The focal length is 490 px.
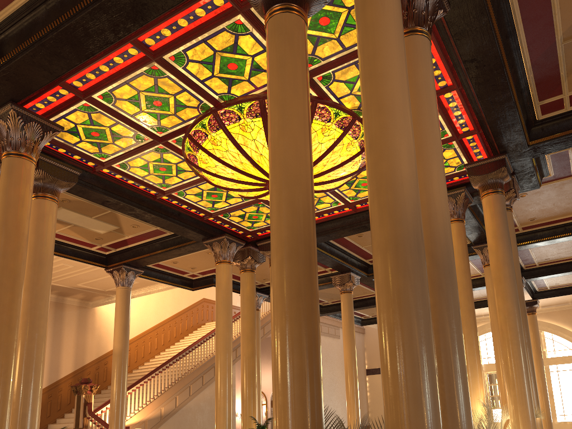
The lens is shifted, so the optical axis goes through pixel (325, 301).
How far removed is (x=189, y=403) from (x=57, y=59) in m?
11.4

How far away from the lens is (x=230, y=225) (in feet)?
34.1

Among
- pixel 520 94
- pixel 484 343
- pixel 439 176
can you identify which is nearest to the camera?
pixel 439 176

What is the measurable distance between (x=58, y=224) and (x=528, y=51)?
9.01 meters

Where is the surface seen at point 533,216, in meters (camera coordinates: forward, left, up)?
(11.10, -4.76, 1.93)

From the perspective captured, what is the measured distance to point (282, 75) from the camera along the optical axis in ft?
12.7

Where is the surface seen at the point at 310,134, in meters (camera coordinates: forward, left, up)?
(3.86, 0.13, 1.33)

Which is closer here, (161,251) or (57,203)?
(57,203)

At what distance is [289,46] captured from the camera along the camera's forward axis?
391cm

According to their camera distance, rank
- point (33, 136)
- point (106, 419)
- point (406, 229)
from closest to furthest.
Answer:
point (406, 229), point (33, 136), point (106, 419)

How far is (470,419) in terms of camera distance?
11.9 ft

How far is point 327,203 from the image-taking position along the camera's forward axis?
31.8 ft

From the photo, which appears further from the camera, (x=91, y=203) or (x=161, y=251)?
(x=161, y=251)

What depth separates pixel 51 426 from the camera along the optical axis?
581 inches

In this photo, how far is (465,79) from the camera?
6.18m

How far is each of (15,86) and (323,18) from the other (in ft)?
11.6

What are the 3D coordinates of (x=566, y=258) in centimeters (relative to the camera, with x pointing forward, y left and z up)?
(1453, -724, 126)

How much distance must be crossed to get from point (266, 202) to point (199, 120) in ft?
9.58

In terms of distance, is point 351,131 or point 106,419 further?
point 106,419

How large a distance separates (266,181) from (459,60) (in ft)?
10.4

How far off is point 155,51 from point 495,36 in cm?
373

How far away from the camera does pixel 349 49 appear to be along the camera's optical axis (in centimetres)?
562

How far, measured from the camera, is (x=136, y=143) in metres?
7.23
